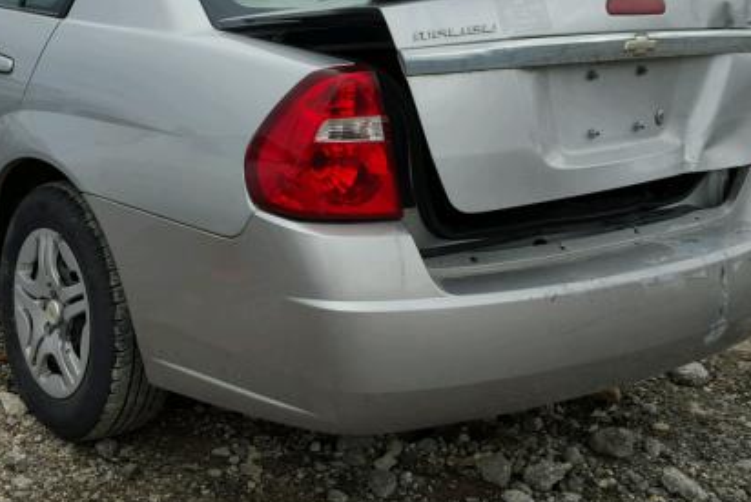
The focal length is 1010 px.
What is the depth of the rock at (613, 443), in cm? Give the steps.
Edge pixels: (588, 443), (636, 443)
True size ≈ 12.7 cm
Size in pixels = 636 − 588 = 48 px
Depth = focal length × true size / size in pixels = 1010 × 12.7 / 48 = 267.2 cm
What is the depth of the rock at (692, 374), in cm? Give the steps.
Edge pixels: (670, 379), (709, 372)
True size ≈ 12.1 cm
Size in pixels = √((709 − 670)² + (379 − 372)²) = 40 px
Depth = focal length × true size / size in pixels = 1010 × 12.1 / 40 = 305.5 cm
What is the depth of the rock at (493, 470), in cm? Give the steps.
Edge pixels: (475, 466), (511, 466)
True size ≈ 9.2 cm
Size in pixels = 511 − 475 = 36 px
Depth = focal length × true size / size in pixels = 1010 × 9.2 / 36 = 258.1 cm
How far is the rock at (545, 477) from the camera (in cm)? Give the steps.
Edge pixels: (525, 470), (570, 470)
True size ≈ 11.2 cm
Size in pixels = 570 − 525 = 45 px
Depth = focal length × true size / size in pixels = 1010 × 11.2 / 45 = 251.4 cm
